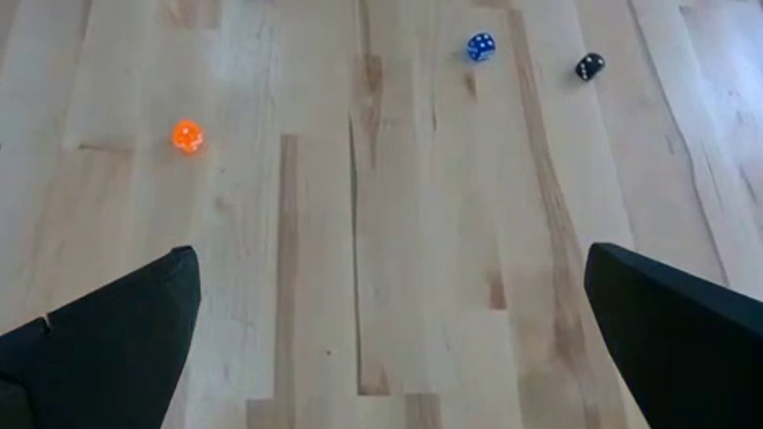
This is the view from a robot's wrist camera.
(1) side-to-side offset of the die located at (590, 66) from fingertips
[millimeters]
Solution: 149 right
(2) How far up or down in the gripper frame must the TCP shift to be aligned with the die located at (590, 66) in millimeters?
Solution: 6 up
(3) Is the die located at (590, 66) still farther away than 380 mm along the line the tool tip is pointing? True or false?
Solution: false
